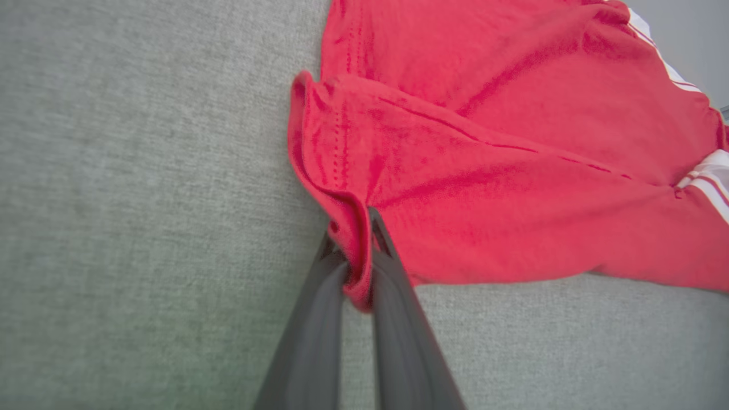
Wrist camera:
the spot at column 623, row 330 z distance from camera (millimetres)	149
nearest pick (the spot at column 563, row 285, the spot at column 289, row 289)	spot at column 289, row 289
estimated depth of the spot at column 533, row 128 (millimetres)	154
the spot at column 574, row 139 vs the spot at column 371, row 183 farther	spot at column 574, row 139
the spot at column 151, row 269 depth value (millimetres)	83
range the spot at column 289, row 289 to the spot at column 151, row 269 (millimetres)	42
